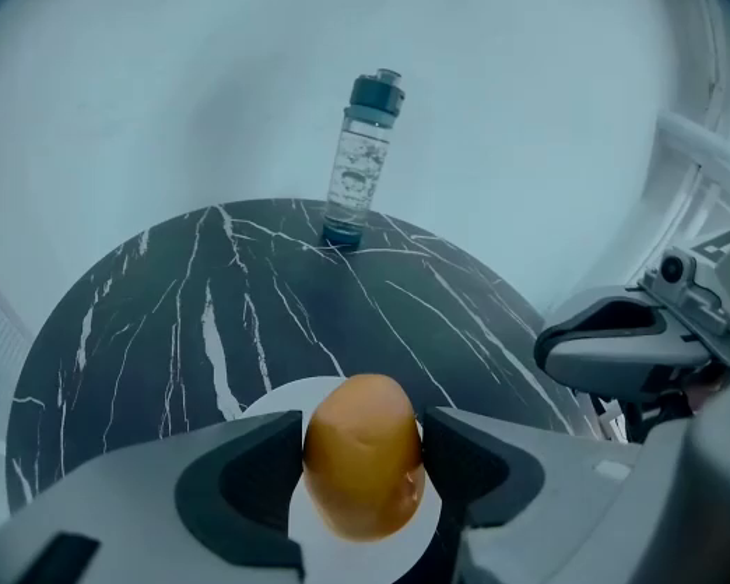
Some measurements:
Any food in view? Write 1 for yes and 0 for no.
Answer: 1
Pixel (305, 231): less than 20 in from camera? Write 1 for yes and 0 for no.
Answer: 1
Determine whether pixel (360, 207) is positioned farther from the camera than pixel (410, 246). Write 1 for yes and 0 for no.
Answer: 0
